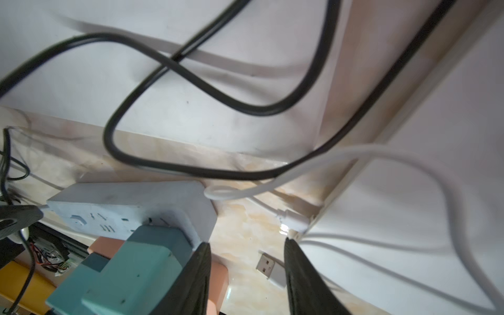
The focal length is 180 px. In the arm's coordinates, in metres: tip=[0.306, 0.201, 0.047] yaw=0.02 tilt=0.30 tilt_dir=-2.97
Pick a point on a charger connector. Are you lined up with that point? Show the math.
Charger connector: at (293, 222)
Spot straight below the gripper: (262, 204)
Gap right in the image ≈ 0.022 m
Gap up in the image ≈ 0.001 m
Image right, in the arm's axes = (cos(yaw), sin(yaw)) = (cos(0.02), sin(0.02)) = (1.000, 0.020)
Image up, in the arm's axes = (-sin(yaw), cos(yaw)) = (-0.020, 1.000)
Move = gap right · image right + gap up · image up = 0.022 · (1.000, 0.020) + 0.001 · (-0.020, 1.000) = (0.022, 0.001) m
Target = tip + move = (0.306, 0.201) + (0.022, 0.001) = (0.328, 0.202) m
Distance to move = √(0.022² + 0.001²) = 0.022 m
Lined up (within 0.02 m)? 0.022 ≥ 0.02, so no
